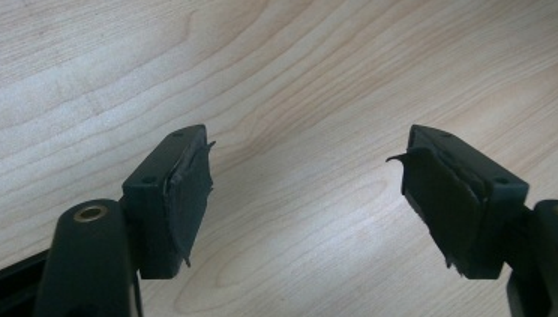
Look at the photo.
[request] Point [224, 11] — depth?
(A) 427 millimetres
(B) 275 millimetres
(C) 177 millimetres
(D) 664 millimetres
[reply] C
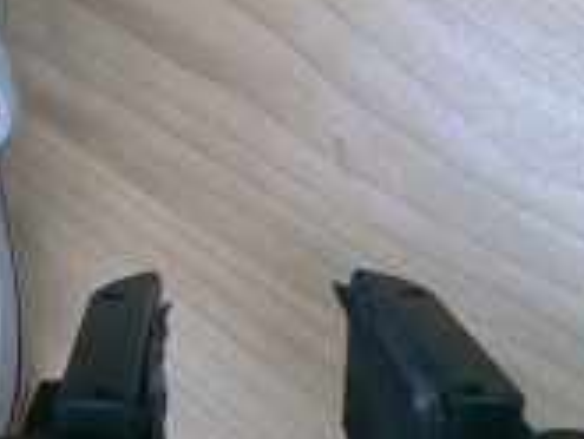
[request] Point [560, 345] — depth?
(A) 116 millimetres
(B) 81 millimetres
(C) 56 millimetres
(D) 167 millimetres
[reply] D
